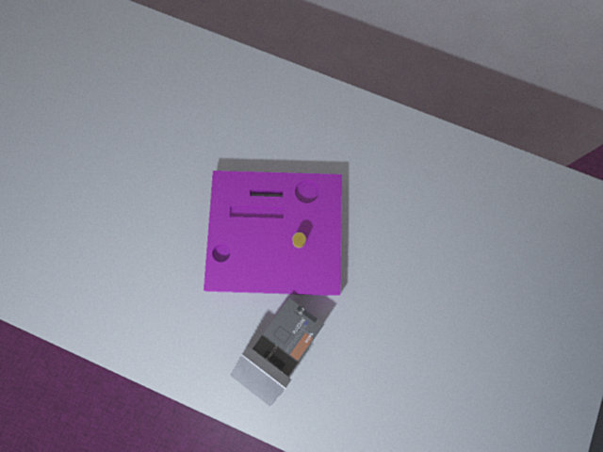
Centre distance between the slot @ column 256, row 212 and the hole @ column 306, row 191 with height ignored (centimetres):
8.4
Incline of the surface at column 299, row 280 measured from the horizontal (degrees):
0
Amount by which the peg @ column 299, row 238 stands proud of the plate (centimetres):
2.1
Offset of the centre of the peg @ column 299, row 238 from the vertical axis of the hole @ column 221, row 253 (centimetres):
11.9
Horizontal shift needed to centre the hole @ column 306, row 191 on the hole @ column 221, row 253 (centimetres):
16.1
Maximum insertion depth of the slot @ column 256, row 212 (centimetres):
0.7
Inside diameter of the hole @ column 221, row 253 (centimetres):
2.8
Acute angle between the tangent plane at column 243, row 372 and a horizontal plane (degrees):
56
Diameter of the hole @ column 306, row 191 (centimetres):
3.7
